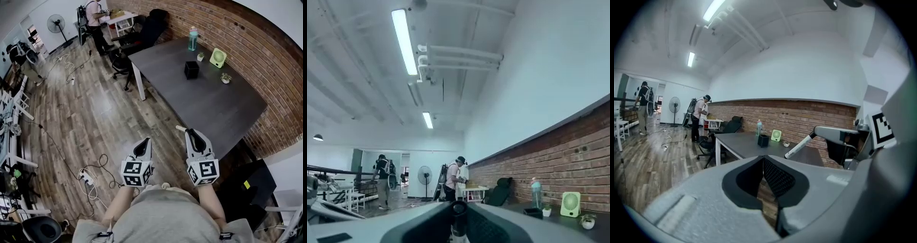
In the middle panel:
(1) Which is closer to where the photo was taken from, the spot at (451, 154) or the spot at (386, 93)? Reply in plain English.
Solution: The spot at (386, 93), by the look of it.
(2) How far is the spot at (496, 95) from me, looking through this camera in meters? Reply in plain English.
Solution: Depth: 2.03 m.
(3) Estimate the real-world distance between the spot at (425, 164) and the spot at (428, 160). Answer in meters. Reply in plain English.
Solution: The distance is about 0.25 m.
(4) Give me the depth of the spot at (425, 164). Answer in meters. Reply in plain English.
Solution: Approximately 4.87 m.
(5) I'd like the distance from the camera to the spot at (421, 137). Answer in meters. Reply in plain English.
Solution: I'd say 5.38 m.
(6) Camera-to-spot at (428, 160) range in meters? Reply in plain English.
Solution: About 4.97 m.
(7) How far is the spot at (386, 93) away from the spot at (451, 154) in meters? Reply in plain English.
Solution: I'd say 3.57 m.
(8) Camera distance of the spot at (378, 105) in meters? Reply in plain English.
Solution: The camera is 4.15 m from the spot at (378, 105).
